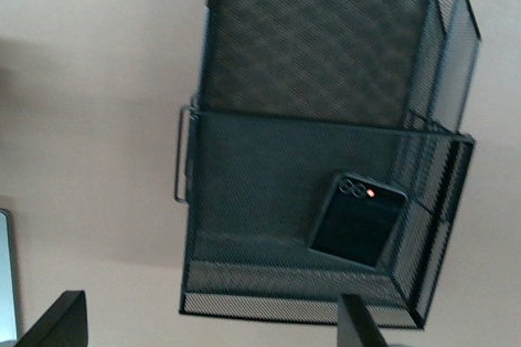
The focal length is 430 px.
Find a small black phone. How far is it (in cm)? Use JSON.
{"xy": [363, 208], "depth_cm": 39.6}
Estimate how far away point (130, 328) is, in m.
0.587
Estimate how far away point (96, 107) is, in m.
0.502
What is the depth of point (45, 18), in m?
0.472
